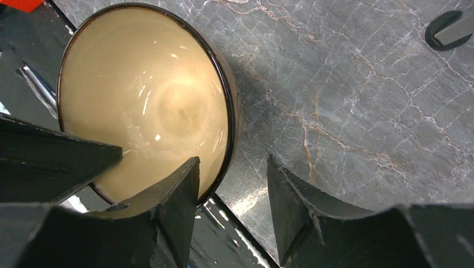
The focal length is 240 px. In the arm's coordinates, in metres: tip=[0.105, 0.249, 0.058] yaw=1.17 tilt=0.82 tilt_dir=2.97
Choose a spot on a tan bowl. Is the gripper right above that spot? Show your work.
Tan bowl: at (148, 97)
Going straight down, the gripper lands at: (233, 161)
Gap right in the image: about -0.075 m
Gap up in the image: about 0.042 m
Image right, in the arm's axes = (cos(yaw), sin(yaw)) = (cos(1.17), sin(1.17)) = (0.390, 0.921)
Image up, in the arm's axes = (-sin(yaw), cos(yaw)) = (-0.921, 0.390)
Move = gap right * image right + gap up * image up = -0.075 * (0.390, 0.921) + 0.042 * (-0.921, 0.390) = (-0.068, -0.053) m
Target = tip + move = (0.105, 0.249) + (-0.068, -0.053) = (0.037, 0.196) m
Length of the move = sqrt((-0.068)^2 + (-0.053)^2) = 0.086 m
Lined up (within 0.02 m)? 0.086 >= 0.02, so no
